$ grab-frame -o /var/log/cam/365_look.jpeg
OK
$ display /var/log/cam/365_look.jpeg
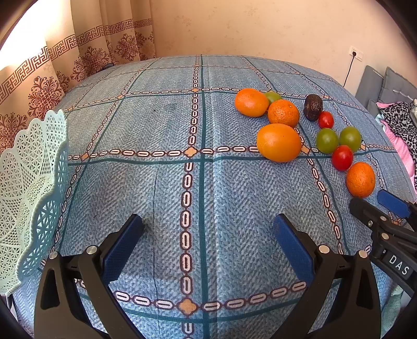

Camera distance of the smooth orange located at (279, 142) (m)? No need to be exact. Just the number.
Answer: 0.13
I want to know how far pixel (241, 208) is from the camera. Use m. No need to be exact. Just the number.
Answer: 0.12
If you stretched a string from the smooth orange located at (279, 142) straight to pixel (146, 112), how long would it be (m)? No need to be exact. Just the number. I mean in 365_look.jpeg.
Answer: 0.17
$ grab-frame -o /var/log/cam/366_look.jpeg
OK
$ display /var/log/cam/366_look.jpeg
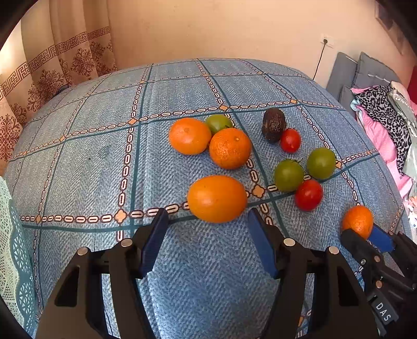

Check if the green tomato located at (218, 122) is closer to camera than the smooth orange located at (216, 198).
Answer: No
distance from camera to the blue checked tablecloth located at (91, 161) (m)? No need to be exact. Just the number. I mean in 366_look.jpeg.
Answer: 0.15
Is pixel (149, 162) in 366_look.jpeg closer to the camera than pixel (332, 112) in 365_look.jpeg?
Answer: Yes
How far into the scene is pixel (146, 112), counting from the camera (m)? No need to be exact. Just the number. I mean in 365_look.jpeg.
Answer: 0.19
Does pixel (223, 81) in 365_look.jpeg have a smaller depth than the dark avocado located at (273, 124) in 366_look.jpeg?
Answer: No
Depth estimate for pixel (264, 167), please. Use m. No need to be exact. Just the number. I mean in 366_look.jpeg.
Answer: 0.16
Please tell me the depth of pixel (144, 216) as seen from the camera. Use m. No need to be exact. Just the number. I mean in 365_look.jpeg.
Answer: 0.11
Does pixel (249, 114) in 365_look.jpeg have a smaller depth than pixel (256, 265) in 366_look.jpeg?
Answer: No
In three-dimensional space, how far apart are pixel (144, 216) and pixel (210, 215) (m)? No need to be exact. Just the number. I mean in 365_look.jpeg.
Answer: 0.05
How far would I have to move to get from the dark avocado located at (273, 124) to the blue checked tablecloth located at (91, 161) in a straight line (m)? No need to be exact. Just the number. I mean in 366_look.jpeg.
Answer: 0.21
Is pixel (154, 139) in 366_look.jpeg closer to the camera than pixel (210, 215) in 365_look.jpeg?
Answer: No
